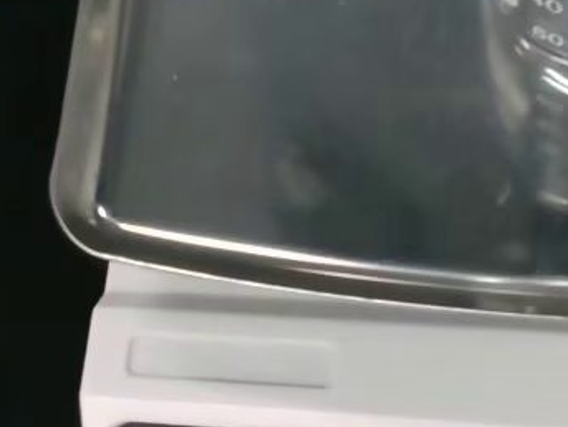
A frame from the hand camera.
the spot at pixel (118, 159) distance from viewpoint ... 0.190 meters
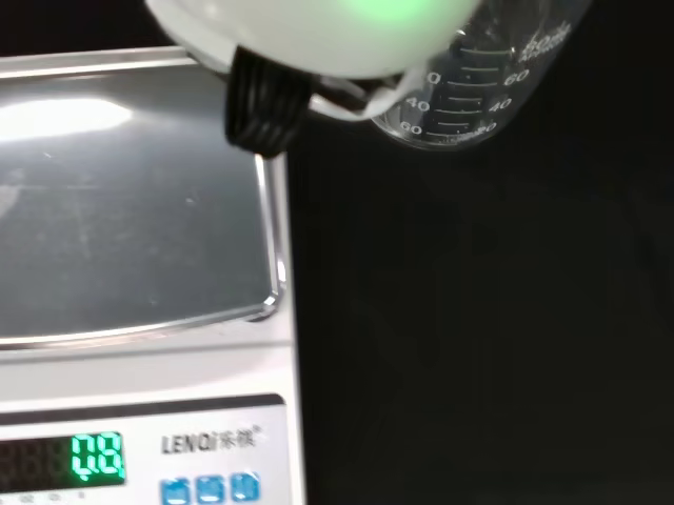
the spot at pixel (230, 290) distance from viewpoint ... 0.302 meters
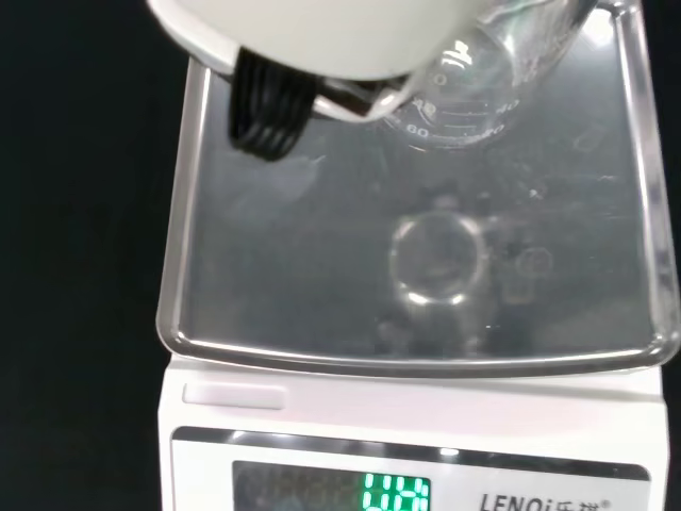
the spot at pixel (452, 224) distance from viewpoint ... 0.248 meters
